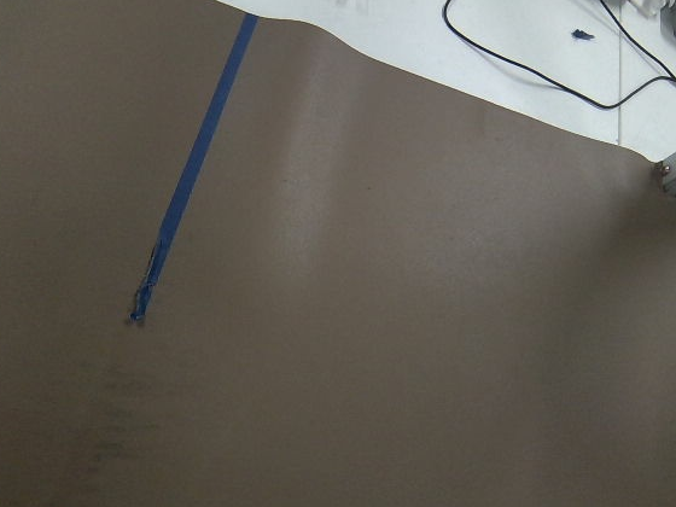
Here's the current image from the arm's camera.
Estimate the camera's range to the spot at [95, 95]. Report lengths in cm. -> 38.2 cm
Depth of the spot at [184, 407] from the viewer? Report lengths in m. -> 0.326 m
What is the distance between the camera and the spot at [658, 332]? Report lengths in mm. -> 424 mm
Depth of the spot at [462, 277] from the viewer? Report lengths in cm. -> 40.1 cm
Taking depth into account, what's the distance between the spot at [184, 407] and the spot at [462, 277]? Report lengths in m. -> 0.206 m
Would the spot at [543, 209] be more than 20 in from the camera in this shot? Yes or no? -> no
